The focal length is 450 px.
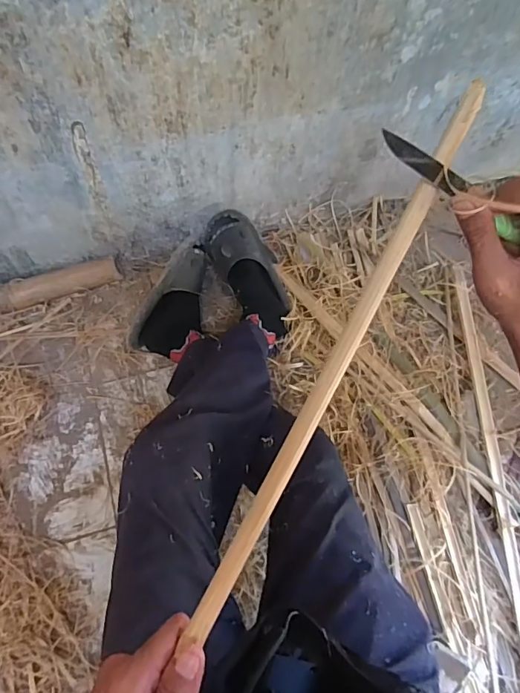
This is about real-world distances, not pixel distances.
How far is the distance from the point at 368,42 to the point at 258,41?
0.716 feet

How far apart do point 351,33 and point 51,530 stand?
1086 millimetres

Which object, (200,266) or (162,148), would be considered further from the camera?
(200,266)

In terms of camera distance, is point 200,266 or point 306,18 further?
point 200,266

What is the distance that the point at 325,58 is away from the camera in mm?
831

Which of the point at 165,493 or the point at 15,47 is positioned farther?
the point at 15,47

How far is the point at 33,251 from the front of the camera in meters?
1.05

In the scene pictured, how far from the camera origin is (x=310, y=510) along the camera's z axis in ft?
2.08

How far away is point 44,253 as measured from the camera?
1.06m

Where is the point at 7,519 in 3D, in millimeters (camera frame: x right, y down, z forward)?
(-492, 338, 885)

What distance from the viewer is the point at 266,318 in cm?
98.1

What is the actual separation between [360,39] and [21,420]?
963mm

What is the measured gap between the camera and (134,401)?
100.7 centimetres

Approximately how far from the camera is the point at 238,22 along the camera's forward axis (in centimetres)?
72.8

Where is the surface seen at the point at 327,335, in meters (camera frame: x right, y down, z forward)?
(0.155, -0.025, 1.037)

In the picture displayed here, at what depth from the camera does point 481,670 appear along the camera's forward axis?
800 millimetres

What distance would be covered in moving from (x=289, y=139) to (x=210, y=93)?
0.717ft

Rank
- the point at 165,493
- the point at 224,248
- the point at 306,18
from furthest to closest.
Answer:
the point at 224,248 > the point at 306,18 > the point at 165,493

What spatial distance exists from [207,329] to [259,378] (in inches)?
14.21

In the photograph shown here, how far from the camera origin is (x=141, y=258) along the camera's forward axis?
3.844 ft

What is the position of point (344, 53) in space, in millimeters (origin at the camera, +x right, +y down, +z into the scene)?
(155, -539, 837)

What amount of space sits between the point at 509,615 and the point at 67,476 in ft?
2.94

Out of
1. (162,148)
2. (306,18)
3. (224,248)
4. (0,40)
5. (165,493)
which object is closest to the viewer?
(165,493)
